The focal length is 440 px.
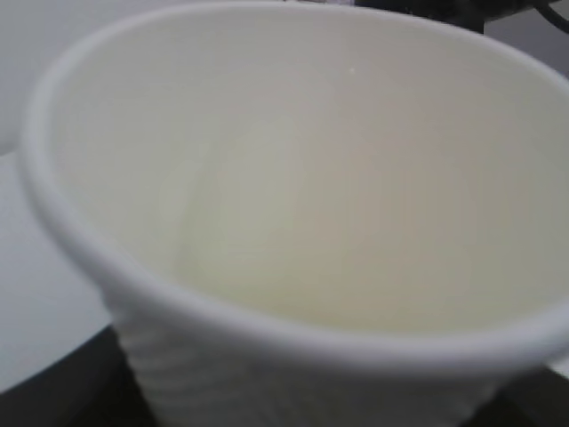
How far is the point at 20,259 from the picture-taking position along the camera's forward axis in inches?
12.83

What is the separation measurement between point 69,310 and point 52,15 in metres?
0.329

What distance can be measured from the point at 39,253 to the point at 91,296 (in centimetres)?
6.7

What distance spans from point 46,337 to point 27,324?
1.9 cm

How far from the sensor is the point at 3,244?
33.8 cm

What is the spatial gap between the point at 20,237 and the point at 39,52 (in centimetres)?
22.3

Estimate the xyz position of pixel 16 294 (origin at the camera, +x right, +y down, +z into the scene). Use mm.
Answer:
(-181, 65, 298)

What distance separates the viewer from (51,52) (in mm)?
473

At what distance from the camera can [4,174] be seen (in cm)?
41.5

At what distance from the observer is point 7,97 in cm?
44.5

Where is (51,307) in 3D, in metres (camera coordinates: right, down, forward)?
(-0.154, 0.071, 0.291)

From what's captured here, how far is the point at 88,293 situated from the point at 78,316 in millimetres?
20

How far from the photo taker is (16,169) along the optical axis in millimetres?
426

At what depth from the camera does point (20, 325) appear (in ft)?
0.912

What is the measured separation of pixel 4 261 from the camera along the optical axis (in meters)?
0.323

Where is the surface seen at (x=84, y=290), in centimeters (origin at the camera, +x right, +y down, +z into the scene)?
(-13.9, 6.3, 30.5)

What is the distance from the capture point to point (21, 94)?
460 mm

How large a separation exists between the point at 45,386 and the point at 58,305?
0.254 m
